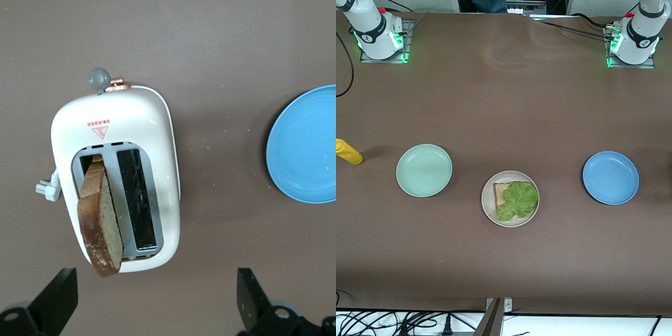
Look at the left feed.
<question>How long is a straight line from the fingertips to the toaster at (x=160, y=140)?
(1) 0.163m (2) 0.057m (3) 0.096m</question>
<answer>(1) 0.163m</answer>
